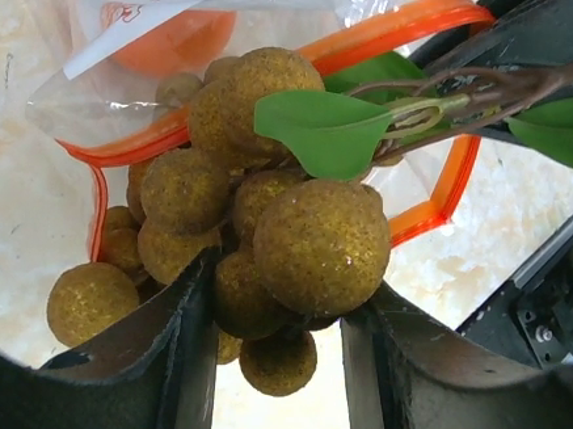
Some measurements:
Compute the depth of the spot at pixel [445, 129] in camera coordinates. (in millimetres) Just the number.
151
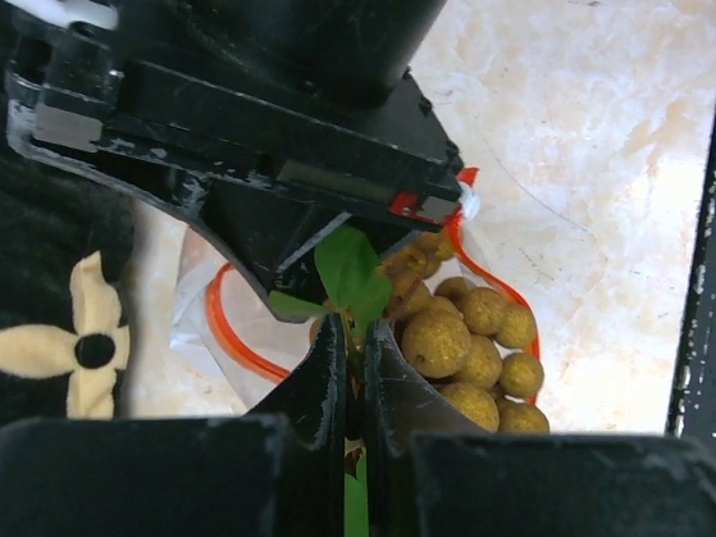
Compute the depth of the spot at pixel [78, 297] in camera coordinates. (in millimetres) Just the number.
390
